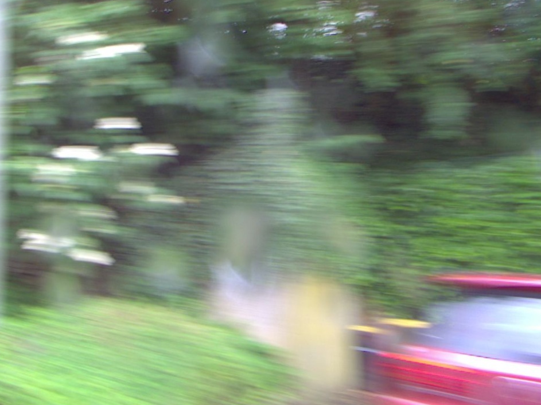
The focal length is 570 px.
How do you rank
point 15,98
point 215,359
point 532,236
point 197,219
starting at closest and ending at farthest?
point 215,359, point 15,98, point 197,219, point 532,236

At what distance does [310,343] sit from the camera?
6743 mm

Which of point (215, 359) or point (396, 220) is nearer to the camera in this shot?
point (215, 359)

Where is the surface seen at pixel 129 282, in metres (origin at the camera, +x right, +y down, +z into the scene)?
(-1.58, 0.86, 6.16)

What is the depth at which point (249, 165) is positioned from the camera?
21.1ft

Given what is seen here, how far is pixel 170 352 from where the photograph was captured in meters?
4.29

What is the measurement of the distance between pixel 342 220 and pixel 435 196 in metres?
1.58

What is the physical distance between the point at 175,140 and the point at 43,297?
242 centimetres

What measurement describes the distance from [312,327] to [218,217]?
5.78 feet

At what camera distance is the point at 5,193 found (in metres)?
5.10

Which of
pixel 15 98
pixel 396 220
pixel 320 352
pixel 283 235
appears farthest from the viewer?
pixel 396 220

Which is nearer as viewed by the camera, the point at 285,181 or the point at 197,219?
the point at 285,181

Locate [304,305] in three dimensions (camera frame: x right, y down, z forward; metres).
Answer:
(0.38, 1.15, 6.59)

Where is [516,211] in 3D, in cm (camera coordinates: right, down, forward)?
(336, 15, 842)

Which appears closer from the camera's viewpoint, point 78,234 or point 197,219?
point 78,234

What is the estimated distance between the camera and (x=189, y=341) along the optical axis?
4.51 meters

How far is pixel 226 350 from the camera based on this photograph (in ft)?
15.9

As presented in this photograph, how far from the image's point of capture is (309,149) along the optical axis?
738 centimetres

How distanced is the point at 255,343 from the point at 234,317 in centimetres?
43

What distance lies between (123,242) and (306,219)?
220 cm

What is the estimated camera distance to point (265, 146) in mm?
6484

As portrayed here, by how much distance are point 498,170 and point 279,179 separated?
397 centimetres

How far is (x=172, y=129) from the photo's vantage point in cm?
682
